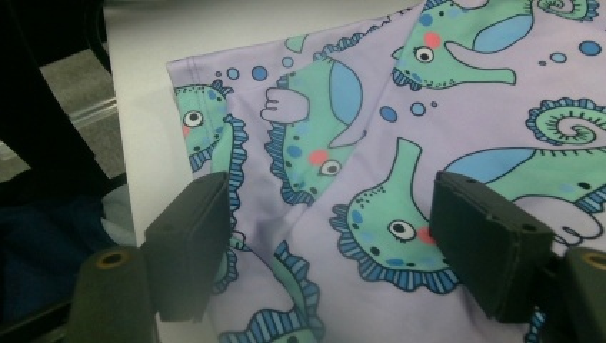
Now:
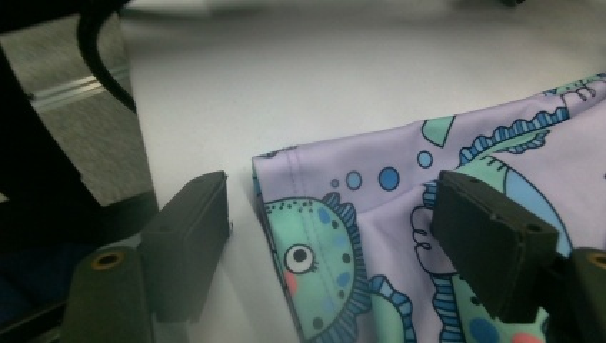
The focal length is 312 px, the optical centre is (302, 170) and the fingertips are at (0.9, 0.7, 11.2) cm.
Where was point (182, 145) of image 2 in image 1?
[135, 73]
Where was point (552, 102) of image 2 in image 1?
[381, 20]
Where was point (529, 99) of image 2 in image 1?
[363, 20]
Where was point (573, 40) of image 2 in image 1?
out of view
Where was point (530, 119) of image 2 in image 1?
[366, 32]
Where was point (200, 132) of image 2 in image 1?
[148, 65]
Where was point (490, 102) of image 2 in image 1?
[335, 24]
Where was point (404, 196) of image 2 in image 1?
[268, 84]
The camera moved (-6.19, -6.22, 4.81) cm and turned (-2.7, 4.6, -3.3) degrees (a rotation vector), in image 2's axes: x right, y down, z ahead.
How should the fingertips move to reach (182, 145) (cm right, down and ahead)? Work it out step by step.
Match in image 1: (135, 73)
Lens distortion: small
Corrected for the turn = (135, 73) rotated by (2.7, -4.6, 3.3) degrees = (105, 41)
Shift in y = 41 - 145 = -104 px
Pixels from centre = 41 - 170 = -129 px
Depth = (focal length · move down - pixels from centre · move ahead) / shift = (312 · (-6.22) - (-129) · 4.81) / (-104) = (-1940.64 - (-620.49)) / (-104) = -1320.15 / (-104) = 12.7 cm
Right of the camera = (x - centre x) · depth / focal length = (182 - 302) · 12.7 / 312 = -4.9 cm
Down from the camera = (y - centre y) · depth / focal length = (145 - 170) · 12.7 / 312 = -1.0 cm
Offset = (right, down, depth) - fingertips = (-4.9, -1.0, 12.7) - (0.9, 0.7, 11.2) = (-5.8, -1.7, 1.5) cm
Is that point where the fingertips would close? no
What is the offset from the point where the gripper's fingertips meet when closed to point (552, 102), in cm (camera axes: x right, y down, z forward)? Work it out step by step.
Match in image 1: (381, 20)
Lens distortion: small
Corrected for the turn = (381, 20) rotated by (2.7, -4.6, 3.3) degrees = (365, 9)
Shift in x = 365 - 552 = -187 px
Pixels from centre = 365 - 302 = 63 px
Depth = (focal length · move right - pixels from centre · move ahead) / shift = (312 · (-6.19) - 63 · 4.81) / (-187) = (-1931.28 - 303.03) / (-187) = -2234.31 / (-187) = 11.9 cm
Right of the camera ≈ 9.7 cm
Down from the camera ≈ -2.7 cm
Offset = (right, down, depth) - fingertips = (9.7, -2.7, 11.9) - (0.9, 0.7, 11.2) = (8.8, -3.4, 0.7) cm
Is that point where the fingertips would close? no
